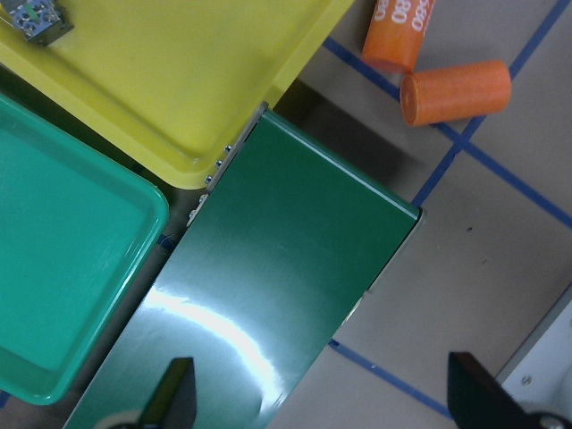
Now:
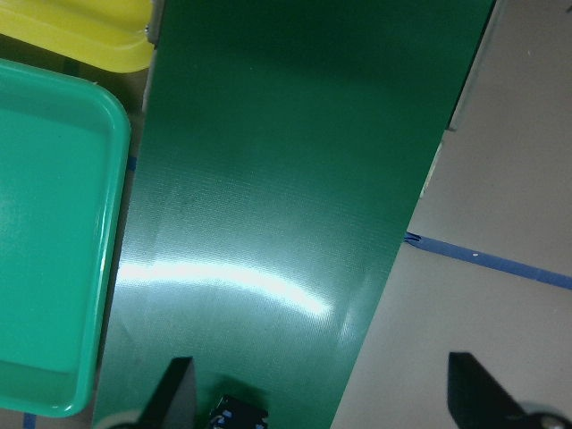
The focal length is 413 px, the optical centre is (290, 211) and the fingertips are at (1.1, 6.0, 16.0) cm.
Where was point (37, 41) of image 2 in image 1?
[125, 153]
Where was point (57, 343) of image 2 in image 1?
[51, 346]
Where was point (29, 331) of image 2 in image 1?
[33, 331]
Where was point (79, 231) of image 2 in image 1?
[103, 270]
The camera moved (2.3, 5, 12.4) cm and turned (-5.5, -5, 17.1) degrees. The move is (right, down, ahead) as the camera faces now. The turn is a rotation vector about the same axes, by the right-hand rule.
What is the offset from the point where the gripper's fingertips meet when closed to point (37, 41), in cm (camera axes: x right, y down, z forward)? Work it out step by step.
Match in image 1: (125, 153)
Lens distortion: small
Without the rotation = (125, 153) rotated by (5.5, 5, -17.1) degrees = (148, 160)
Disparity in y = 160 - 41 = 119 px
Pixels from centre = 160 - 211 = -51 px
Depth = (focal length * move down - pixels from centre * move ahead) / disparity = (413 * 5 - (-51) * 12.4) / 119 = (2065 - (-632.4)) / 119 = 2697.4 / 119 = 22.7 cm
Right of the camera ≈ -14.1 cm
Down from the camera ≈ -9.4 cm
From the fingertips = (right, down, depth) - fingertips = (-14.1, -9.4, 22.7) - (1.1, 6.0, 16.0) = (-15.2, -15.4, 6.7) cm
Between the fingers? no
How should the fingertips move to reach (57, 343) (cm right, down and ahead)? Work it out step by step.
Match in image 1: (51, 346)
Lens distortion: small
Without the rotation = (51, 346) rotated by (5.5, 5, -17.1) degrees = (143, 353)
Disparity in x = 143 - 57 = 86 px
Pixels from centre = 143 - 290 = -147 px
Depth = (focal length * move right - pixels from centre * move ahead) / disparity = (413 * 2.3 - (-147) * 12.4) / 86 = (949.9 - (-1822.8)) / 86 = 2772.7 / 86 = 32.2 cm
Right of the camera = (x - centre x) * depth / focal length = (57 - 290) * 32.2 / 413 = -18.2 cm
Down from the camera = (y - centre y) * depth / focal length = (343 - 211) * 32.2 / 413 = 10.3 cm
From the fingertips = (right, down, depth) - fingertips = (-18.2, 10.3, 32.2) - (1.1, 6.0, 16.0) = (-19.3, 4.3, 16.2) cm
Between the fingers? no
